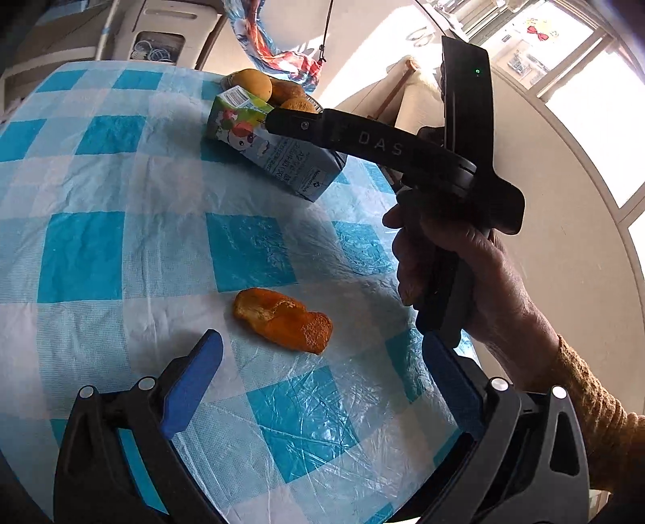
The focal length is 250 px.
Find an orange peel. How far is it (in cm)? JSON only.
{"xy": [284, 320], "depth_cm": 12.4}
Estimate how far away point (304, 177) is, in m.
0.199
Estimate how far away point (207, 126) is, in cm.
17.3
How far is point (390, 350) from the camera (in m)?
0.181
